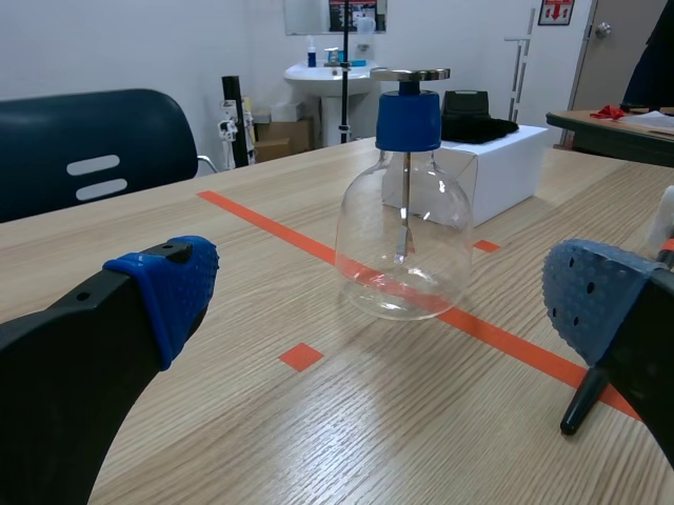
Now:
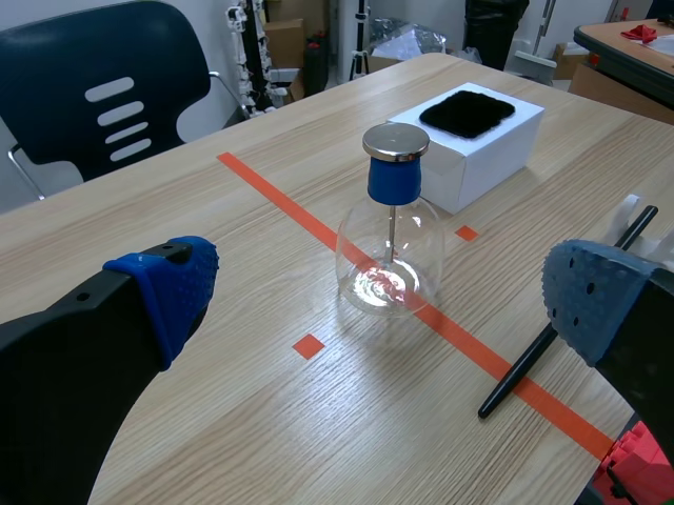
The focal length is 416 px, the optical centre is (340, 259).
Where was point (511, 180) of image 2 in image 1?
[522, 205]
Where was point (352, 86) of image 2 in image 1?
[339, 148]
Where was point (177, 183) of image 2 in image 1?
[148, 213]
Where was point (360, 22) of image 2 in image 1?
[343, 133]
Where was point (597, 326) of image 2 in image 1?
on the gripper
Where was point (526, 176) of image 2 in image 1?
[537, 202]
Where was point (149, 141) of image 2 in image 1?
hidden
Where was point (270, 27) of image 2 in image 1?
[259, 145]
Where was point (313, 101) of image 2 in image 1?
[299, 157]
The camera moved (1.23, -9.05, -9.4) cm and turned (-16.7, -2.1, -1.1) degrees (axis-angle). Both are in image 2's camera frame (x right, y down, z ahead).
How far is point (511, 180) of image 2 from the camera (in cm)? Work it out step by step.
In image 1: (522, 205)
Lens distortion: small
Without the rotation = (522, 205) rotated by (16.7, 2.1, 1.1) degrees = (560, 75)
Shift in y = 75 - 180 = -105 px
Pixels from centre = 75 - 259 = -184 px
Depth = (focal length * move down - pixels from centre * move ahead) / shift = (416 * (-9.05) - (-184) * (-9.4)) / (-105) = (-3764.8 - 1729.6) / (-105) = -5494.4 / (-105) = 52.3 cm
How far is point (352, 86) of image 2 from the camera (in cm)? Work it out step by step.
In image 1: (339, 148)
Lens distortion: small
Without the rotation = (339, 148) rotated by (16.7, 2.1, 1.1) degrees = (359, 3)
Shift in y = 3 - 86 = -83 px
Pixels from centre = 3 - 259 = -256 px
Depth = (focal length * move down - pixels from centre * move ahead) / shift = (416 * (-9.05) - (-256) * (-9.4)) / (-83) = (-3764.8 - 2406.4) / (-83) = -6171.2 / (-83) = 74.4 cm
